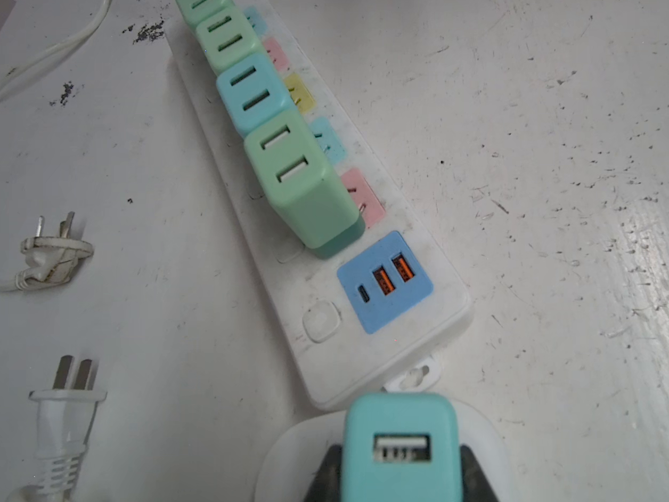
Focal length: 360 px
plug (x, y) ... <401, 475>
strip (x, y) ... <388, 342>
